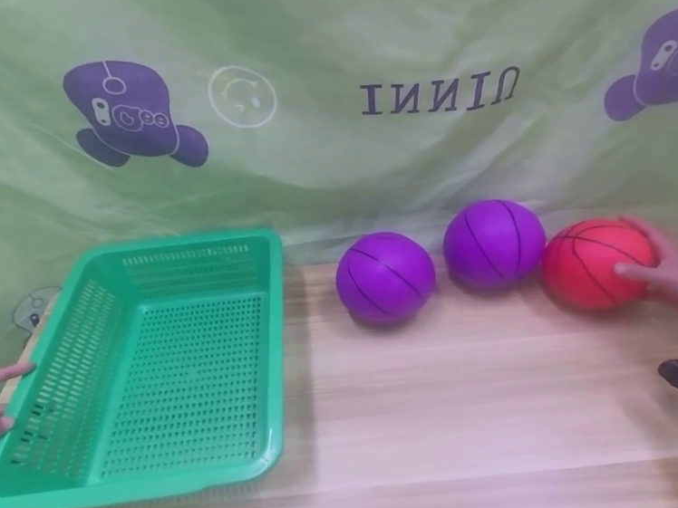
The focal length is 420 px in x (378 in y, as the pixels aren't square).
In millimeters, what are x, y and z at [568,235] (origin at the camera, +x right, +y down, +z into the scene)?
(289, -26, 516)

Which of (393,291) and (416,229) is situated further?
(416,229)

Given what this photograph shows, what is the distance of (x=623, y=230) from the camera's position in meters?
0.491

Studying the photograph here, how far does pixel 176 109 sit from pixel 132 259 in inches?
9.32

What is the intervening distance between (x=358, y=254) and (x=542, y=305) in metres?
0.275

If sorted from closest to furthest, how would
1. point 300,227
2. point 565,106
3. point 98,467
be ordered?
point 98,467 < point 565,106 < point 300,227

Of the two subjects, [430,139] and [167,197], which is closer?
[430,139]

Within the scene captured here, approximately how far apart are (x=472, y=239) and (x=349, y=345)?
220 millimetres

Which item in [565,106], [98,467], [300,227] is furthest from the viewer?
[300,227]

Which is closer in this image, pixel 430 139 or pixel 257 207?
pixel 430 139

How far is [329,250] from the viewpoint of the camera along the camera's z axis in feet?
2.218

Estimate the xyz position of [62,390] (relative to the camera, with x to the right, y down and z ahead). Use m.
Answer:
(-0.300, 0.165, 0.467)

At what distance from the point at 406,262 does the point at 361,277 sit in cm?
6.0

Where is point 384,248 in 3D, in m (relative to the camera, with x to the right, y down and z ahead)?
(0.058, -0.007, 0.526)

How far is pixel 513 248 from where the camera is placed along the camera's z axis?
511 millimetres

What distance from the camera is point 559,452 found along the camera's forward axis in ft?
1.382

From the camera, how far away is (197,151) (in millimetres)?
515

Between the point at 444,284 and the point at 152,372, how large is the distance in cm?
42.2

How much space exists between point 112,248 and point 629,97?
697 mm

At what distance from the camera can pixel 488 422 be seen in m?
0.452

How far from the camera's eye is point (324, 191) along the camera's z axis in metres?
0.582

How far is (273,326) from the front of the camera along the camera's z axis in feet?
1.530

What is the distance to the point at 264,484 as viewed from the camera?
43.7 centimetres
